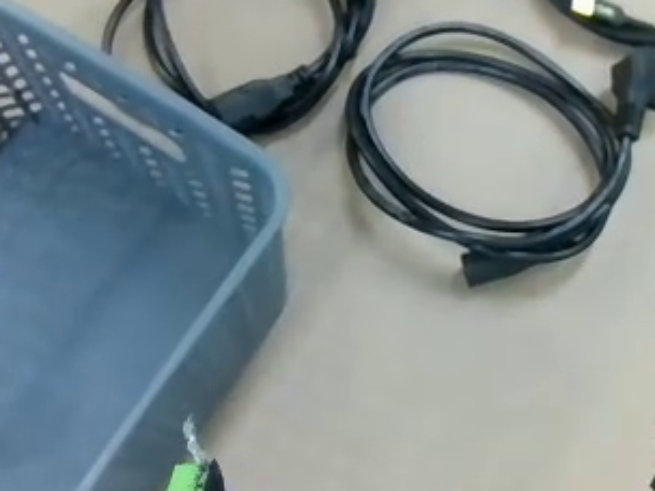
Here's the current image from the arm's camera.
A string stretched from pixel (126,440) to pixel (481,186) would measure 9.8 inches.
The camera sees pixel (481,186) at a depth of 17.1 inches.
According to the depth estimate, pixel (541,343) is 15.8 inches from the camera.
